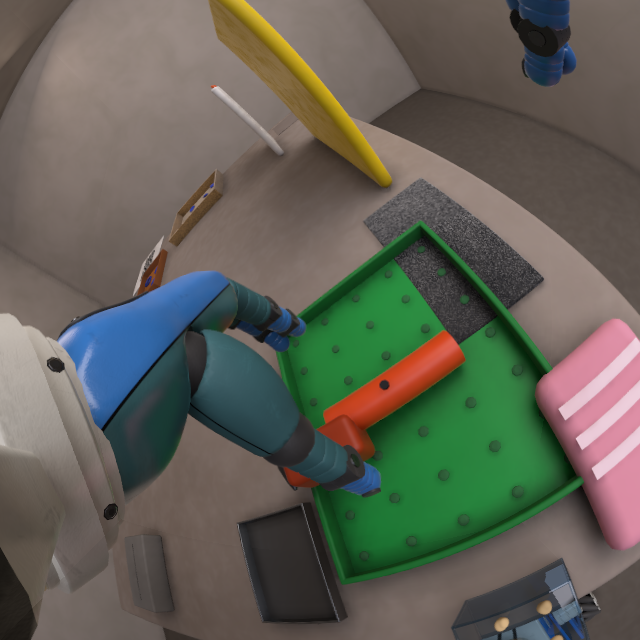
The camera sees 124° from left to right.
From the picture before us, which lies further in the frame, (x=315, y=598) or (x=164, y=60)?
(x=164, y=60)

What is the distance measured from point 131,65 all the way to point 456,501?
2.75 m

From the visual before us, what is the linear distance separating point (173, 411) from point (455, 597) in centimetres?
31.4

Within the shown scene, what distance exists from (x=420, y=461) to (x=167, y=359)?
27.7 cm

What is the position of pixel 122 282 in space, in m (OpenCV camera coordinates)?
(-2.054, -0.390, 2.575)

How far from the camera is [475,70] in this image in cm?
120.9

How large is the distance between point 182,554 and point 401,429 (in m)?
0.49

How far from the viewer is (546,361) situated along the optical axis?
0.683 feet

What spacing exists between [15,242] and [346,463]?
3577 millimetres

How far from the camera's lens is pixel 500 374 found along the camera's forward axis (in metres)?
0.25

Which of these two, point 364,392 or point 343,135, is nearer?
point 364,392

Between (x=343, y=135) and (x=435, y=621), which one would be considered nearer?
(x=435, y=621)

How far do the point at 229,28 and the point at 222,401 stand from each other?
57.7 centimetres

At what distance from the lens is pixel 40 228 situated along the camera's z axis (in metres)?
1.81

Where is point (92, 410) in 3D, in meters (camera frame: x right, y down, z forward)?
(-0.045, 0.018, 0.044)

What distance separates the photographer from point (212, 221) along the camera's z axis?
3.307ft

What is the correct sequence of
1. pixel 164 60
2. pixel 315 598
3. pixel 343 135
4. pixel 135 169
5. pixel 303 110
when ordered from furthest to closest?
pixel 135 169 → pixel 164 60 → pixel 303 110 → pixel 343 135 → pixel 315 598

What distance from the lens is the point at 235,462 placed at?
1.380 feet

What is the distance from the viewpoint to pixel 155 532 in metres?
0.47

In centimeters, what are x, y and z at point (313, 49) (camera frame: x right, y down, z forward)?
(-5.0, -208.0, 159.2)

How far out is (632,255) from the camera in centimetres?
63.5

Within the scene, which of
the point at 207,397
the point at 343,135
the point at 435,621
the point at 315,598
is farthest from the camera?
the point at 343,135

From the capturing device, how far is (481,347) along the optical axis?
0.28 metres
